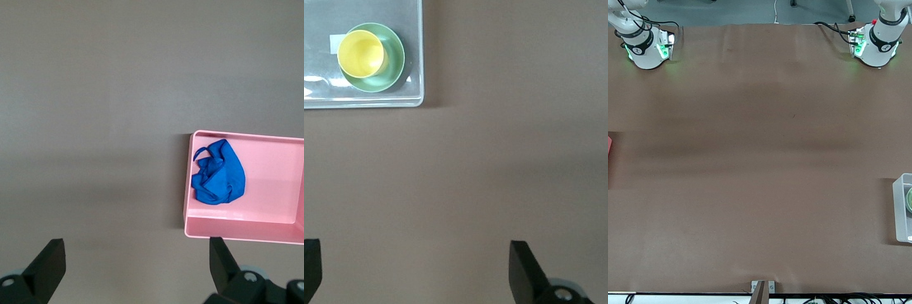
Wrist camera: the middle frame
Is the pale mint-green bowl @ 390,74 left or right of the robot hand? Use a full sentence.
The lateral correction needed for the pale mint-green bowl @ 390,74 is to the left.

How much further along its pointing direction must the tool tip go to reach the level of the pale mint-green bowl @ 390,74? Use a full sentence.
In the pointing direction, the distance still to close between the jaws and the pale mint-green bowl @ 390,74 is 40.1 centimeters.

